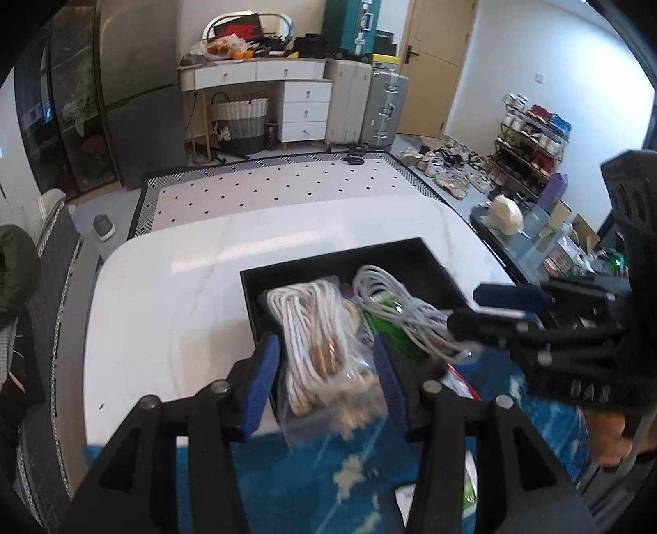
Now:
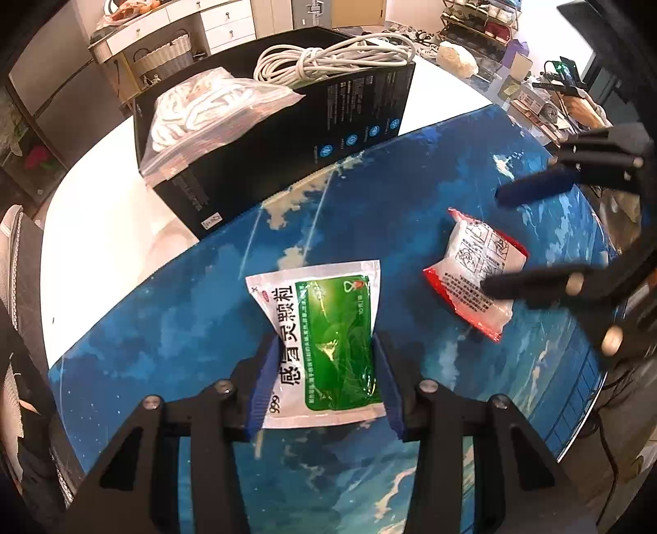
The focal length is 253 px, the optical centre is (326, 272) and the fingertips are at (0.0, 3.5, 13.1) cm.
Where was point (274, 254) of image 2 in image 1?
[341, 456]
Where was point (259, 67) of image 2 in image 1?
[358, 278]
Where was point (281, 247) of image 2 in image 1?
[347, 453]
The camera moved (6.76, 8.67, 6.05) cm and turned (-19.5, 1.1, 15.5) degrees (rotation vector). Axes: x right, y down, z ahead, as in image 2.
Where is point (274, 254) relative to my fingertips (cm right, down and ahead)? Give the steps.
Match in image 1: (341, 456)
Lens distortion: too large to triangulate
Estimated depth ≈ 13.7 cm
Right of the camera = (x - centre x) * depth / focal length = (274 - 326) * 13.7 / 253 = -2.8 cm
Down from the camera = (y - centre y) * depth / focal length = (254 - 272) * 13.7 / 253 = -1.0 cm
Offset = (right, down, depth) - fingertips = (-2.8, -1.0, 13.7) - (0.0, 3.5, 13.1) = (-2.8, -4.5, 0.6) cm
Would the fingertips close on that exact spot? no
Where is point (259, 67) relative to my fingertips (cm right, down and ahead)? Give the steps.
Match in image 1: (358, 278)
Lens distortion: too large to triangulate
Estimated depth ≈ 14.2 cm
Right of the camera ≈ -5.2 cm
Down from the camera ≈ -15.9 cm
Offset = (right, down, depth) - fingertips = (-5.2, -15.9, 14.2) - (0.0, 3.5, 13.1) = (-5.2, -19.4, 1.1) cm
Would the fingertips close on that exact spot? no
